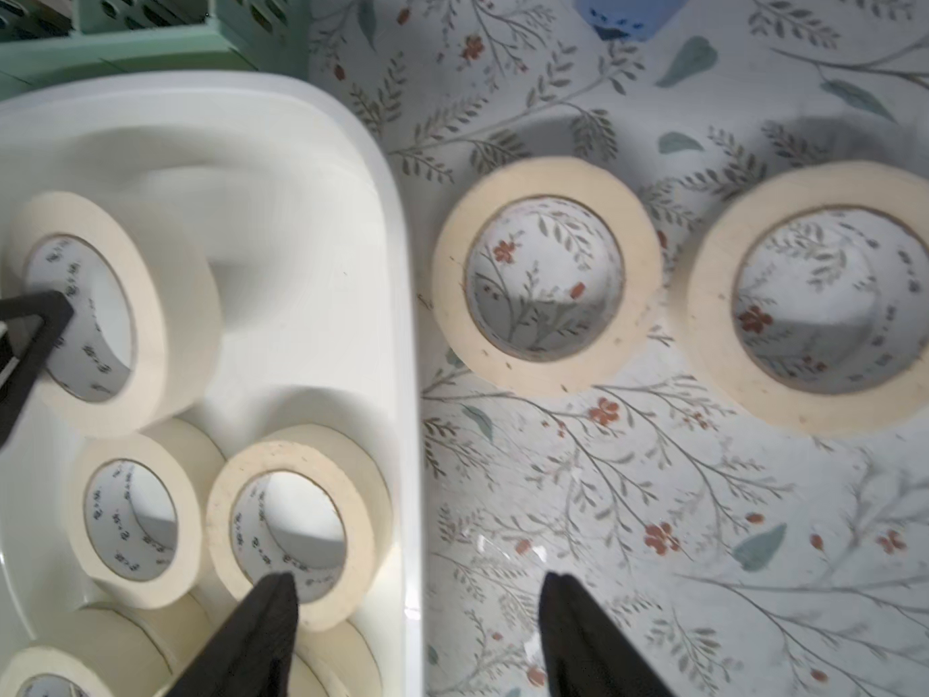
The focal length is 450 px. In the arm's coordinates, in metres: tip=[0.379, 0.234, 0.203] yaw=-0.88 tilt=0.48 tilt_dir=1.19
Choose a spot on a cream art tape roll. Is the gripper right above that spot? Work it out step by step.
Cream art tape roll: at (835, 284)
Spot straight below the gripper: (503, 415)
Offset right in the picture ≈ 0.170 m
Offset up in the picture ≈ 0.072 m
Picture right, in the arm's axes = (cos(yaw), sin(yaw)) = (cos(-0.88), sin(-0.88)) = (0.637, -0.771)
Picture up, in the arm's axes = (-sin(yaw), cos(yaw)) = (0.771, 0.637)
Move = offset right × picture right + offset up × picture up = 0.170 × (0.637, -0.771) + 0.072 × (0.771, 0.637) = (0.164, -0.085) m
Target = tip + move = (0.379, 0.234) + (0.164, -0.085) = (0.543, 0.149) m
Distance to move = √(0.164² + (-0.085)²) = 0.185 m
Lined up (within 0.02 m)? 0.185 ≥ 0.02, so no
